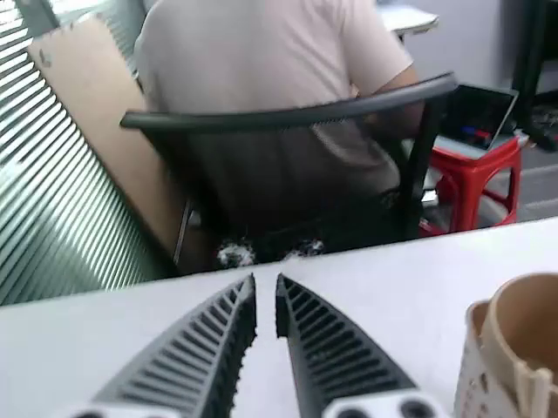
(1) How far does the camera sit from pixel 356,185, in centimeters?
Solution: I'd estimate 69.2 cm.
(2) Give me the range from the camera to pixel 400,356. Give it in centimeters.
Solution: Maybe 39.3 cm.
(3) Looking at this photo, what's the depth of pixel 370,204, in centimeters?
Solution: It's 73.0 cm away.
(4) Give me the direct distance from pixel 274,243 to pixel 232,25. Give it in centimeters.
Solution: Just about 37.3 cm.
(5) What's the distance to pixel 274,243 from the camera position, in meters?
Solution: It's roughly 0.735 m from the lens.
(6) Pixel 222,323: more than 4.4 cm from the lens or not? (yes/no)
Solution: Yes
